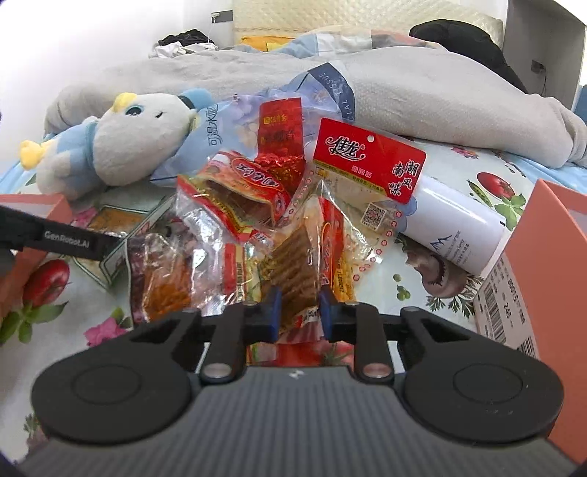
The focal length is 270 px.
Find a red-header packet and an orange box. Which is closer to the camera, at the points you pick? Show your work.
Red-header packet: pixel (388, 166), depth ~ 21.6 cm
Orange box: pixel (520, 305), depth ~ 11.8 cm
Depths: 11.8 < 21.6
Closer to the camera: orange box
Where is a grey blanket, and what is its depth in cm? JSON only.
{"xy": [426, 93], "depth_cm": 39.1}
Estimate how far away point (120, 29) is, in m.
0.961
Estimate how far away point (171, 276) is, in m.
0.178
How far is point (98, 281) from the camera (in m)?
0.189
